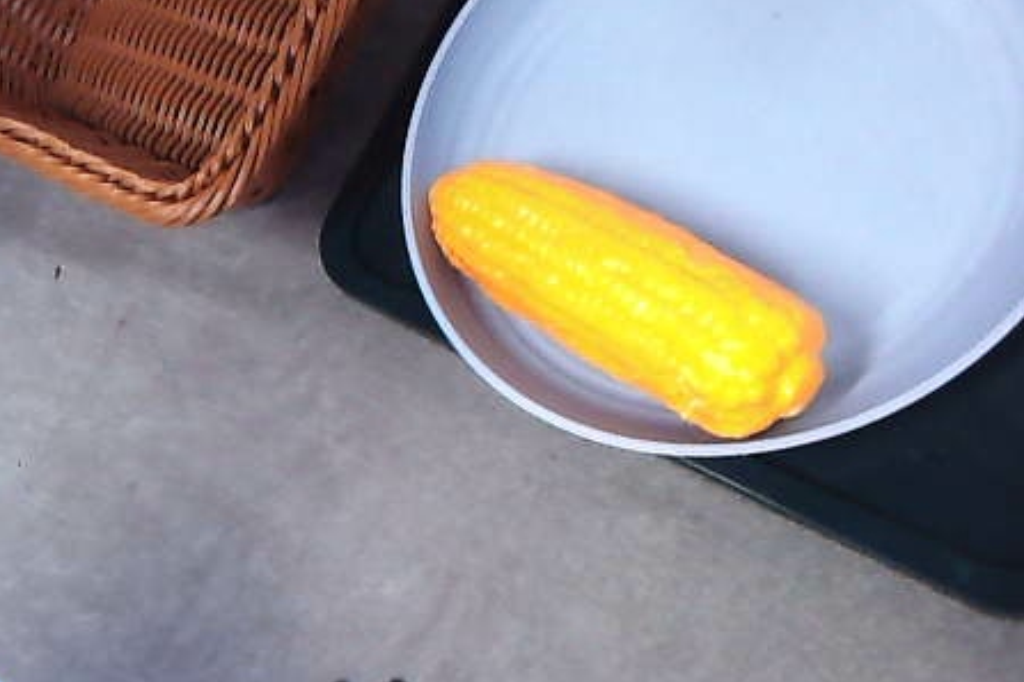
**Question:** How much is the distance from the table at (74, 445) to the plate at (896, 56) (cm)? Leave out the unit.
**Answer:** 31.9

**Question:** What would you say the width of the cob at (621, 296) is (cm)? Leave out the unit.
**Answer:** 4.6

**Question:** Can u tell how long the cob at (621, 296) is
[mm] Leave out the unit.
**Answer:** 136

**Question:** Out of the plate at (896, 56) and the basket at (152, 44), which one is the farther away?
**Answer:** basket

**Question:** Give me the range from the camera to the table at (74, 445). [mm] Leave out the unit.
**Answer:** 415

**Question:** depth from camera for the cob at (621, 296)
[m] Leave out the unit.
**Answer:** 0.291

